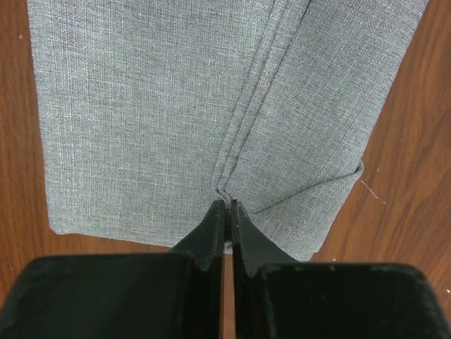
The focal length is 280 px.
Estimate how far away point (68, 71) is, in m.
0.145
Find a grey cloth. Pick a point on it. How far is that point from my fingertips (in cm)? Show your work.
Where the fingertips would meet: at (228, 207), depth ≈ 14.9 cm
Grey cloth: at (179, 105), depth ≈ 15.3 cm
Ahead = object depth - fingertip depth = 15.3 - 14.9 = 0.4 cm
Right of the fingertips ≈ -2.7 cm
Down from the fingertips ≈ -5.6 cm
Total distance = √(ahead² + right² + down²) = √(0.4² + (-2.7)² + (-5.6)²) = 6.2 cm
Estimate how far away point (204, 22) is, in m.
0.139
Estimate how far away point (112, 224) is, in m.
0.175
